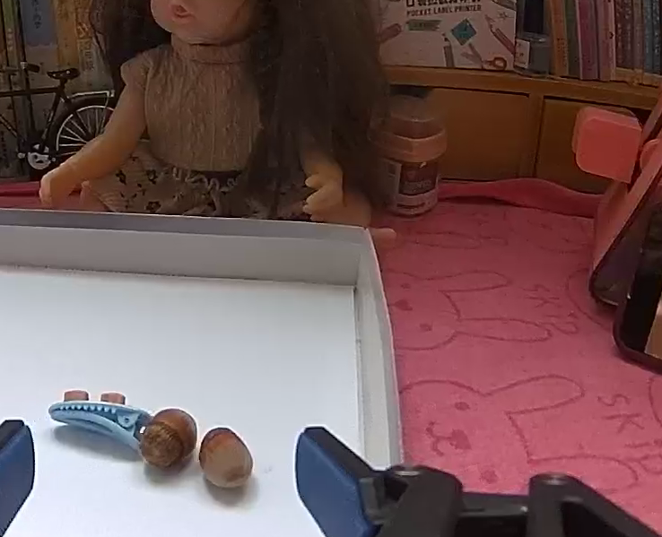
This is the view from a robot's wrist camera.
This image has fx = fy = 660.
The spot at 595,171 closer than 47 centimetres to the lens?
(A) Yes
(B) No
(A) Yes
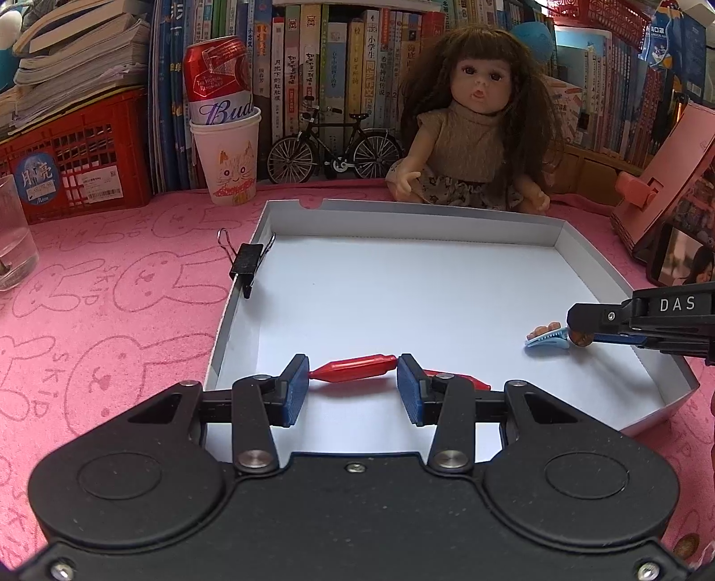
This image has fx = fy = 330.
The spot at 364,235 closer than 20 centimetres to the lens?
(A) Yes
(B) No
(B) No
